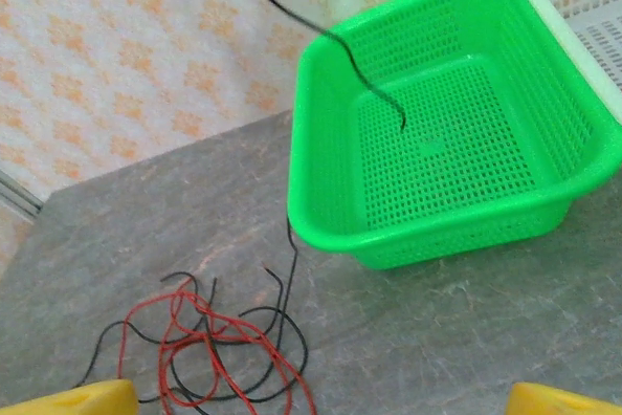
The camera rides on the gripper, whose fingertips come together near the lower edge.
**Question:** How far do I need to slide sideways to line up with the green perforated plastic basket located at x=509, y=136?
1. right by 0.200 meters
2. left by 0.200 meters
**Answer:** 1. right by 0.200 meters

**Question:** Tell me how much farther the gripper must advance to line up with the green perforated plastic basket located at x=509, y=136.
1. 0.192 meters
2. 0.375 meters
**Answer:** 2. 0.375 meters

